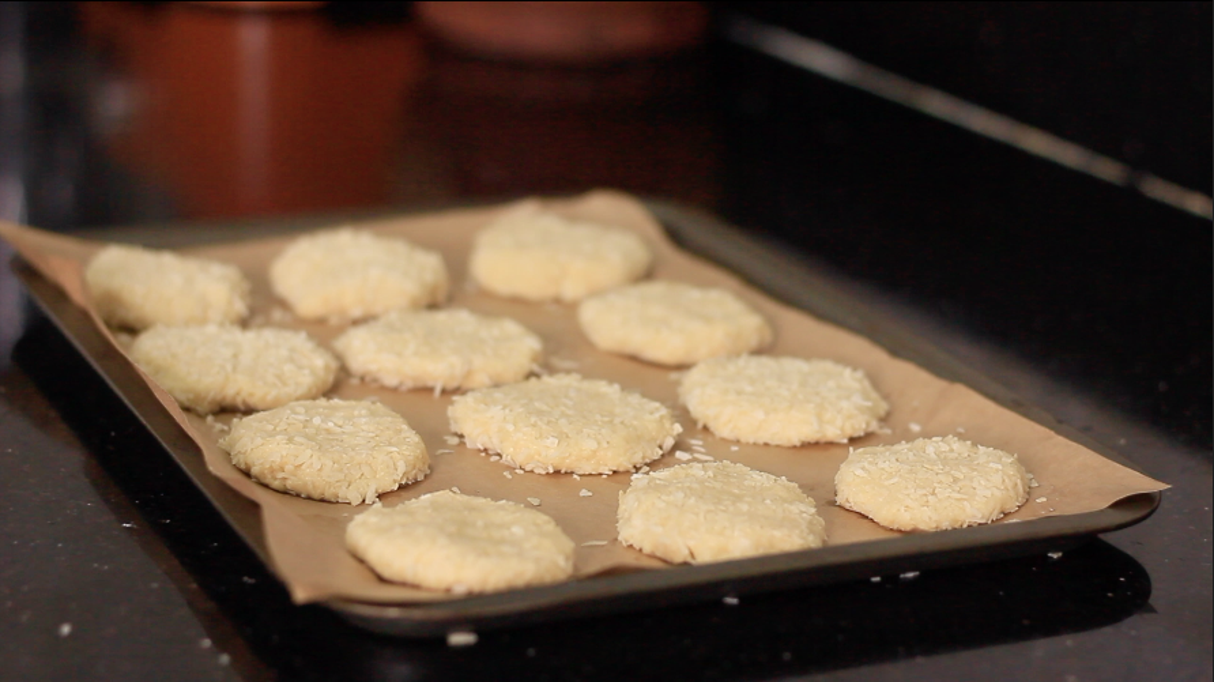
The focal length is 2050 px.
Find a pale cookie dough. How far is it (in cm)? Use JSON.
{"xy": [564, 424], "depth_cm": 66.4}
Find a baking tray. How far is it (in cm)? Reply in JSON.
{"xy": [633, 584], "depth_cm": 54.6}
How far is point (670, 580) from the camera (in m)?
0.548
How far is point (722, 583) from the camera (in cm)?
55.4
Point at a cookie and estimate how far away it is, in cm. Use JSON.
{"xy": [460, 545], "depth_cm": 55.8}
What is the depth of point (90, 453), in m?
0.647
